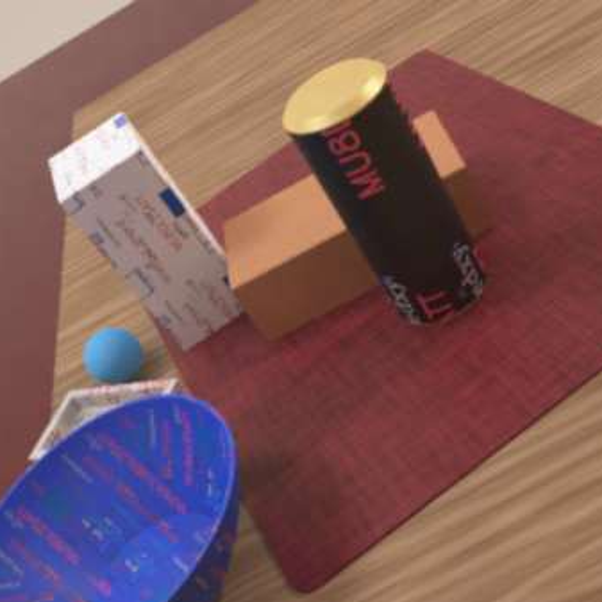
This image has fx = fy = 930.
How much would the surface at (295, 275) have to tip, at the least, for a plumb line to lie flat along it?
About 0 degrees.
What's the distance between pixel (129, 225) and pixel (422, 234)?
About 0.178 m.
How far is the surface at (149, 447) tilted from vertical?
About 33 degrees.
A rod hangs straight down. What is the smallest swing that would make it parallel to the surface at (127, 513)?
About 39 degrees.
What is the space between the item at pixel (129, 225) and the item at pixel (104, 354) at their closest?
About 0.021 m.
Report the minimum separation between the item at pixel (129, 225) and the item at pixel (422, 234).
About 0.108 m.
